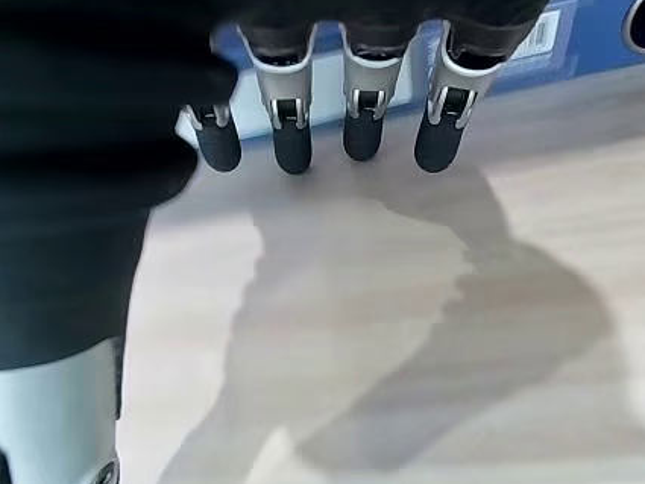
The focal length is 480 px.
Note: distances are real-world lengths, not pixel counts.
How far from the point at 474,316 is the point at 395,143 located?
0.079 metres

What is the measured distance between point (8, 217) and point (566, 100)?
20.7 cm

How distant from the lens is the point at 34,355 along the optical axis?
0.060 metres

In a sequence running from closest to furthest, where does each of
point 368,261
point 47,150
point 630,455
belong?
1. point 47,150
2. point 630,455
3. point 368,261

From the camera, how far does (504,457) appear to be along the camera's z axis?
13.2 centimetres

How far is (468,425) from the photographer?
0.141 m

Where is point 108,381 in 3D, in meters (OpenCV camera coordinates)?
(-0.035, 0.023, 0.074)

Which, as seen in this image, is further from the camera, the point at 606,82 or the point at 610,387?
the point at 606,82

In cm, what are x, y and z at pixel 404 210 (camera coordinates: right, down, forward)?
(3.1, -1.2, 18.6)

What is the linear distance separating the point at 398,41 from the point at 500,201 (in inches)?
3.11

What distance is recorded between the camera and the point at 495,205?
18.2cm

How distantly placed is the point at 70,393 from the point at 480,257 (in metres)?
0.141

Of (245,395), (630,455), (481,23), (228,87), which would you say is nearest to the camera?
(228,87)

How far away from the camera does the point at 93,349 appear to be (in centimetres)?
6.7

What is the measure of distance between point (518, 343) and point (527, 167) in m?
0.070

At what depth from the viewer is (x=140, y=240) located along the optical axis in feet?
0.228

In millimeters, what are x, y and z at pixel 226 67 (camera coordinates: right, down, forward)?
(-13, -24, 67)

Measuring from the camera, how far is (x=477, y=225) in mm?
179

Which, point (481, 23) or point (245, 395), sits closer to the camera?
point (481, 23)

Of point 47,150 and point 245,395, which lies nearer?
point 47,150

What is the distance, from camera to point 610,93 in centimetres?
20.1

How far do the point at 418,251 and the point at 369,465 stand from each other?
0.076m

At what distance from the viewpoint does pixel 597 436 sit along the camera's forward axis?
0.431 feet
